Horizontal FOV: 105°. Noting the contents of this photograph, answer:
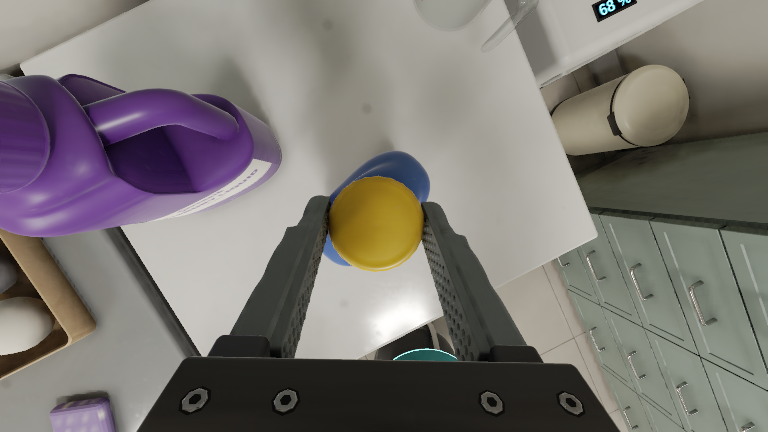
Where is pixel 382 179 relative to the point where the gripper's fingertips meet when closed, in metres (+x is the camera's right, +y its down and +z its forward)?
(0.004, -0.016, -0.024)

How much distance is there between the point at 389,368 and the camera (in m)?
0.06

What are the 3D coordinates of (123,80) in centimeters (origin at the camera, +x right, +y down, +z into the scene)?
(-33.1, -17.2, 37.4)

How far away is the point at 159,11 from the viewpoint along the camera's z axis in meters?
0.37

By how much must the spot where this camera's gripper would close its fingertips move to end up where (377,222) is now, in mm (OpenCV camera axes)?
(2, 5, -22)

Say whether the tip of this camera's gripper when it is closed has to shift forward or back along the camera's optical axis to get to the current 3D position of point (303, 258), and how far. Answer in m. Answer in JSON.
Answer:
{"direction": "back", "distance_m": 0.060}

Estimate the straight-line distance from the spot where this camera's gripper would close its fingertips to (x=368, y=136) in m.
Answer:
0.26

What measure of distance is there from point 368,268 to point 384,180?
0.147 ft

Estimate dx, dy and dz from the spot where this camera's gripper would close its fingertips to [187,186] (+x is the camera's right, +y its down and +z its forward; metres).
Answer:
(-0.164, -0.023, 0.085)

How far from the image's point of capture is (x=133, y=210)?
0.723 feet

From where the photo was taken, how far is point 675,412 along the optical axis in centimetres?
96.9

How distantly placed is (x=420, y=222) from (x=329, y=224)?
0.148 ft

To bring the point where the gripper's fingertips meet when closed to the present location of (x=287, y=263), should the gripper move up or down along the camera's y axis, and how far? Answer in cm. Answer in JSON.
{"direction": "down", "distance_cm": 1.9}

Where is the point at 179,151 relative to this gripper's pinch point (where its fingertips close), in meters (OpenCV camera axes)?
(-0.175, -0.054, 0.090)

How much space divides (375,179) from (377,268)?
1.76 inches

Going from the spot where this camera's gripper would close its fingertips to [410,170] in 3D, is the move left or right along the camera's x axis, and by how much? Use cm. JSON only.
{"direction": "right", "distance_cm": 2.5}

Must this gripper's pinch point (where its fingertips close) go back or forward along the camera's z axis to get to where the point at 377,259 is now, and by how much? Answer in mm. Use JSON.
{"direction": "back", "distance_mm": 20}

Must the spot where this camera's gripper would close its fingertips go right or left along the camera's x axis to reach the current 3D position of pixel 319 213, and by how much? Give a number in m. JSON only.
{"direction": "left", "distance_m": 0.026}

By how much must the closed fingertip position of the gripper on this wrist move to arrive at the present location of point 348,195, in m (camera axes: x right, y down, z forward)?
(-0.013, -0.008, -0.024)

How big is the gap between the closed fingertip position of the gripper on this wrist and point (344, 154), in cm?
25.3
